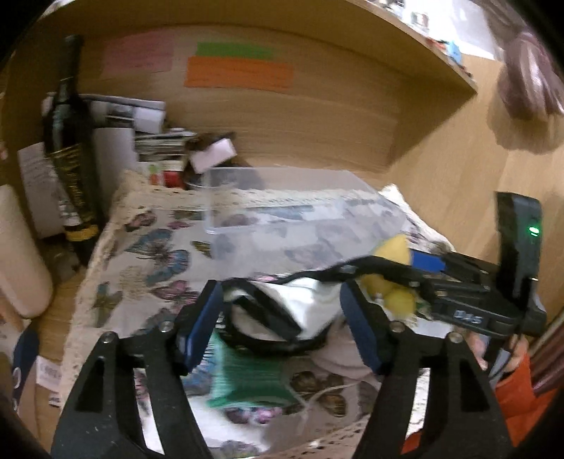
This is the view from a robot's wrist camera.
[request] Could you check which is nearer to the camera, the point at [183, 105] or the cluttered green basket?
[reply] no cluttered green basket in view
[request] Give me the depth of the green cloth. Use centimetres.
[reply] 12.3
